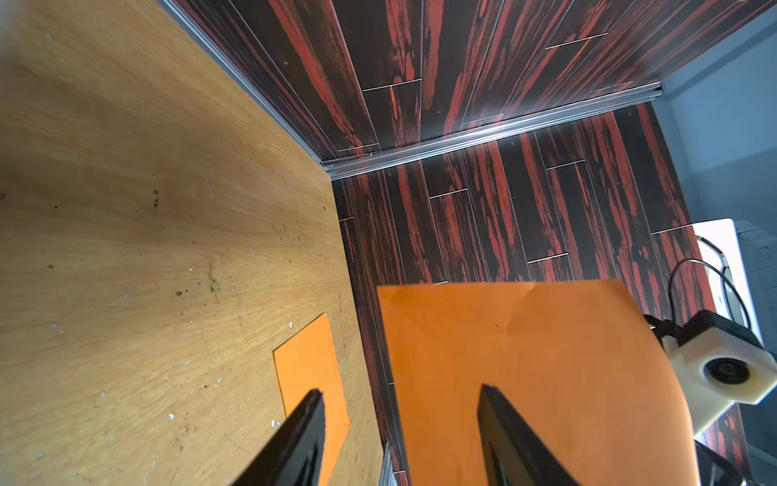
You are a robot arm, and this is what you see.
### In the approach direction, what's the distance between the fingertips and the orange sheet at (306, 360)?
About 21.8 centimetres, forward only.

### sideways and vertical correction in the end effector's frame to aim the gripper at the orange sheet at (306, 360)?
Move 13.2 centimetres to the left and 22.6 centimetres down.

